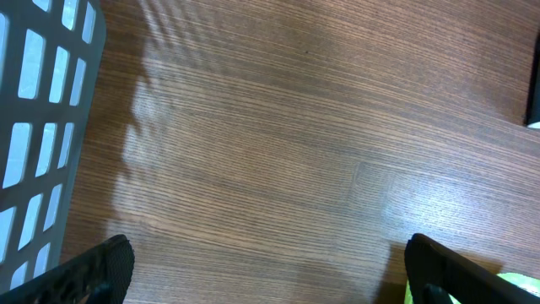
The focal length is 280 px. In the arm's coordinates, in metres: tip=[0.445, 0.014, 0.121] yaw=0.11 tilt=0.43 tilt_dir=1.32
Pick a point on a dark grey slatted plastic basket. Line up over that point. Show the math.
Dark grey slatted plastic basket: at (51, 29)
Spot straight below the gripper: (244, 184)
Gap right in the image ≈ -0.101 m
Gap up in the image ≈ 0.093 m
Image right, in the arm's axes = (cos(yaw), sin(yaw)) = (cos(0.11), sin(0.11)) = (0.994, 0.110)
Image up, in the arm's axes = (-sin(yaw), cos(yaw)) = (-0.110, 0.994)
Move = gap right × image right + gap up × image up = -0.101 × (0.994, 0.110) + 0.093 × (-0.110, 0.994) = (-0.111, 0.081) m
New position = tip + move = (0.445, 0.014) + (-0.111, 0.081) = (0.334, 0.095) m
Length of the move = √((-0.111)² + 0.081²) = 0.137 m
Lined up before the move (within 0.02 m)? 0.137 ≥ 0.02, so no
